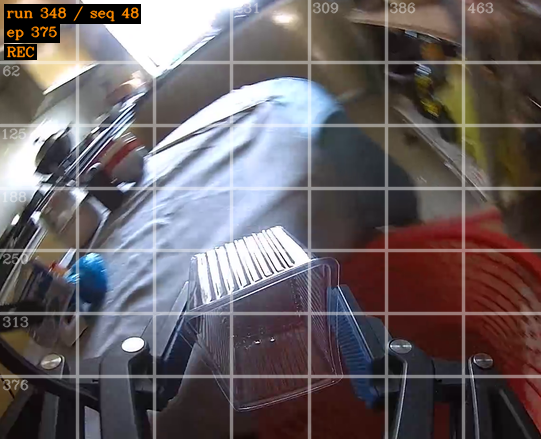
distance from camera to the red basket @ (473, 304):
0.222 metres
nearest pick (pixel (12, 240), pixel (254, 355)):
pixel (254, 355)
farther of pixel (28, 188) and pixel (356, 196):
pixel (28, 188)
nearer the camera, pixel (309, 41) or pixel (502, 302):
pixel (502, 302)
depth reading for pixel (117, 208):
0.685 metres
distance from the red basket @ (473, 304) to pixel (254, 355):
0.215 metres
